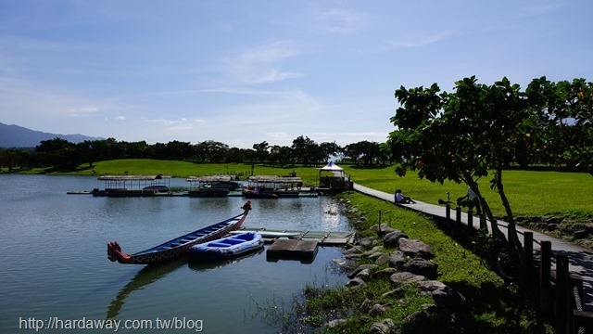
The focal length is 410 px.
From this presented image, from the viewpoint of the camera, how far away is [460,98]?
13.5m

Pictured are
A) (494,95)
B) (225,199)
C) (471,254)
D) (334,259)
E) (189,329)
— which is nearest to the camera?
(494,95)

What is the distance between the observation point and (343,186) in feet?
223

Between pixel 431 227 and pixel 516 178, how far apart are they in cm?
5214

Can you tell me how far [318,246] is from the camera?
2886 centimetres

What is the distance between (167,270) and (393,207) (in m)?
22.4

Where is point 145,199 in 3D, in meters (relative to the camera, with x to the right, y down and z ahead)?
(-24.48, 5.20, 65.88)

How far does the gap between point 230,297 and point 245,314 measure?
2495 mm

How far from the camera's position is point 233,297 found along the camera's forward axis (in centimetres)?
1864

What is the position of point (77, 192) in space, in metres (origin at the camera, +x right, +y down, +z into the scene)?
(-39.55, 4.60, 73.12)

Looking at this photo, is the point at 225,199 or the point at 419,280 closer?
the point at 419,280

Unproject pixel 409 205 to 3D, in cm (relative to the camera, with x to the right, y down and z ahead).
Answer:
(1041, 356, 3747)

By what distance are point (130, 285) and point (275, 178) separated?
54.9 meters

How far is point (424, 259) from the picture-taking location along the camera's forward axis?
65.7 feet

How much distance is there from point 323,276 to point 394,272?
4.25m

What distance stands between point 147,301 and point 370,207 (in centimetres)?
2873

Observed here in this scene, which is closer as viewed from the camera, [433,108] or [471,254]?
[433,108]

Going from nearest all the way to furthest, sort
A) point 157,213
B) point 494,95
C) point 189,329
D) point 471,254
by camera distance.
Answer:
point 494,95 < point 189,329 < point 471,254 < point 157,213

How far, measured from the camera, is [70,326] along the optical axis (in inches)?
623

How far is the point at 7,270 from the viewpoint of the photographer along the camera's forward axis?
23312 mm

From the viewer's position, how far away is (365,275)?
19.3 m

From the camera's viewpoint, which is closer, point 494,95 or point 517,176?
point 494,95

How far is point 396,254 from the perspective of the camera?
20.4 meters
